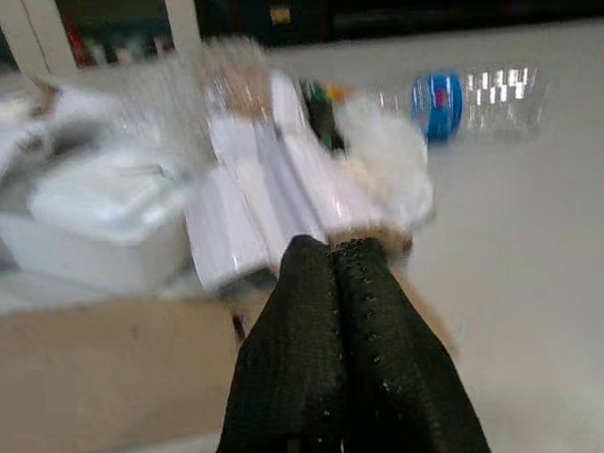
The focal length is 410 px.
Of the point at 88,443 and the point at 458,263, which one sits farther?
the point at 458,263

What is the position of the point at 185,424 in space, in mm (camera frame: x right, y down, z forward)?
(-36, 61, 126)

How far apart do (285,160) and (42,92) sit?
24.9 centimetres

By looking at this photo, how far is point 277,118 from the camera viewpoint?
7.49 inches

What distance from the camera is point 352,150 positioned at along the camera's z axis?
0.212 metres

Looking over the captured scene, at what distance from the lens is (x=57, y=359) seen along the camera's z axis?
14.5 centimetres

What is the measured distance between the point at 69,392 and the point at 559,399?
0.160 metres

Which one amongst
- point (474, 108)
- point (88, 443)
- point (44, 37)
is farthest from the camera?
point (44, 37)

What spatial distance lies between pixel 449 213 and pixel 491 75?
0.443ft

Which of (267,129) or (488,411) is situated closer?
(488,411)

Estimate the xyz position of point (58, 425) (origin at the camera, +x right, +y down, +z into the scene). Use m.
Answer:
(-0.076, 0.062, 0.128)

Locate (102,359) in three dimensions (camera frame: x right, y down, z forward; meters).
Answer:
(-0.072, 0.047, 0.146)

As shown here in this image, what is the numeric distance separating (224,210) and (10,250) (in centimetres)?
11.1

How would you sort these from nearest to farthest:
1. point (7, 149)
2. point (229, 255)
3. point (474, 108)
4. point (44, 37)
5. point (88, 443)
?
point (88, 443) → point (229, 255) → point (7, 149) → point (474, 108) → point (44, 37)

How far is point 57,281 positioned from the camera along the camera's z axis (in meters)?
0.188

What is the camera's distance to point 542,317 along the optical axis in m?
0.160

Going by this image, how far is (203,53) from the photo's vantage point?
249 mm

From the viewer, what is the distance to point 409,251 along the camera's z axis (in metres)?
0.197

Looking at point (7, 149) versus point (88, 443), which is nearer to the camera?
point (88, 443)

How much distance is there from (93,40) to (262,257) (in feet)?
3.439

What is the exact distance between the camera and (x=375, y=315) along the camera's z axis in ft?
0.217

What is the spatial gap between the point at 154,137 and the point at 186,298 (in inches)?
4.06

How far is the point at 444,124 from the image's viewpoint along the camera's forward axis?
11.35 inches
